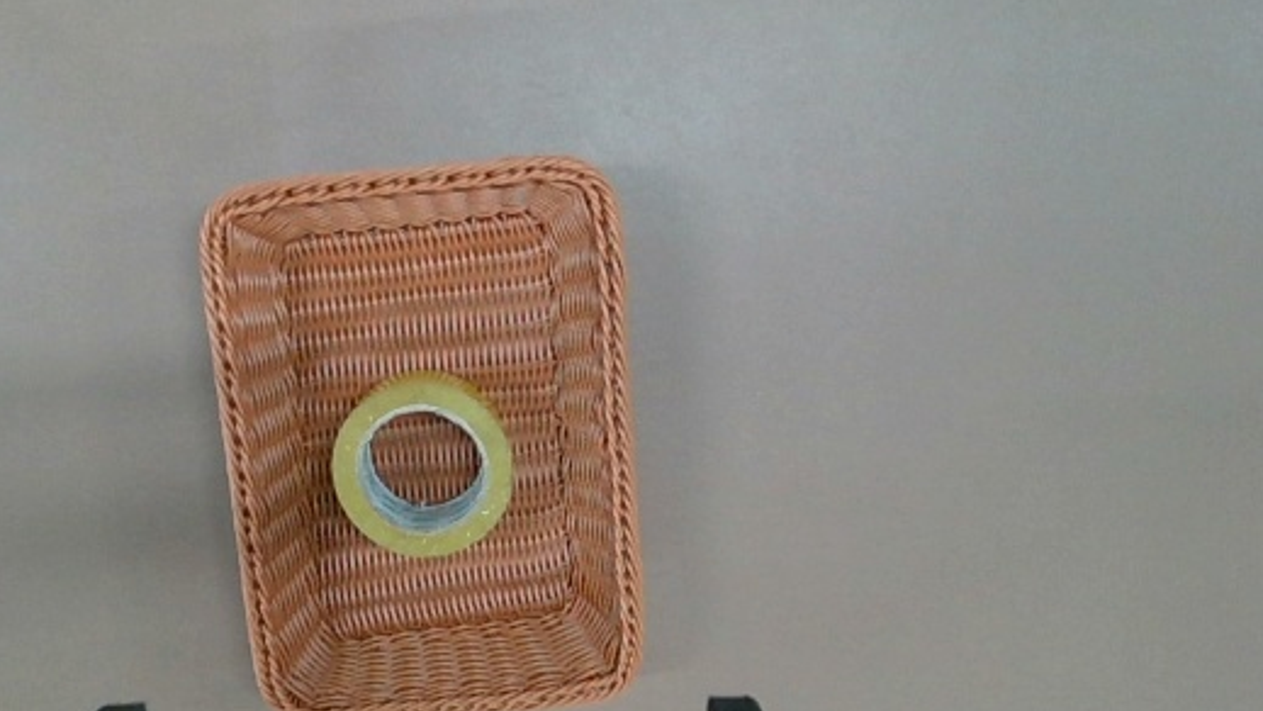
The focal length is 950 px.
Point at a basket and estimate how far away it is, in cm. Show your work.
Position in the image: (473, 271)
Edge pixels: (229, 460), (629, 424)
Size in pixels = √((629 - 229)² + (460 - 424)²) = 402 px
Actual size ≈ 24.4 cm
Distance = focal length × actual size / size in pixels = 950 × 24.4 / 402 = 57.7 cm
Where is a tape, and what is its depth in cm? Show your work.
Position in the image: (419, 529)
Edge pixels: (381, 385), (461, 546)
Size in pixels = √((461 - 381)² + (546 - 385)²) = 180 px
Actual size ≈ 11.4 cm
Distance = focal length × actual size / size in pixels = 950 × 11.4 / 180 = 60.2 cm
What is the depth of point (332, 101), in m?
0.591
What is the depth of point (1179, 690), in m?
0.666
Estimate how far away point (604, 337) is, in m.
0.553
